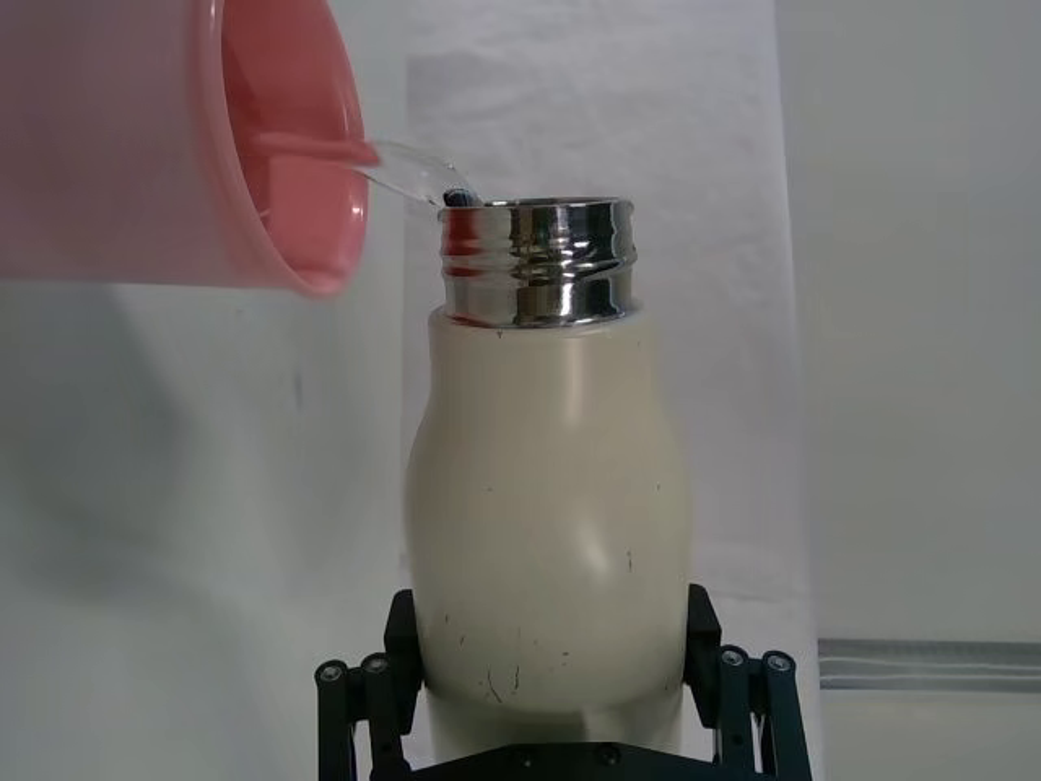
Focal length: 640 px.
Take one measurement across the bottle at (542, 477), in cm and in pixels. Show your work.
Physical size ≈ 6.0 cm
Edges: (407, 484), (687, 470)
Apparent size = √((687 − 407)² + (484 − 470)²) = 280 px
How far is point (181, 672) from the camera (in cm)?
20.2
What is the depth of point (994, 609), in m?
0.661
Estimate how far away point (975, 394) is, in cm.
68.1
